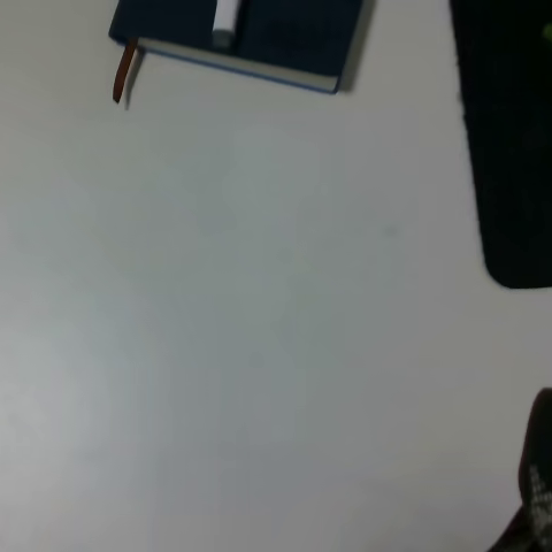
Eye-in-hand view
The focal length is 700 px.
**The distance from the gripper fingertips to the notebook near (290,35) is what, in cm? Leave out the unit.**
37.3

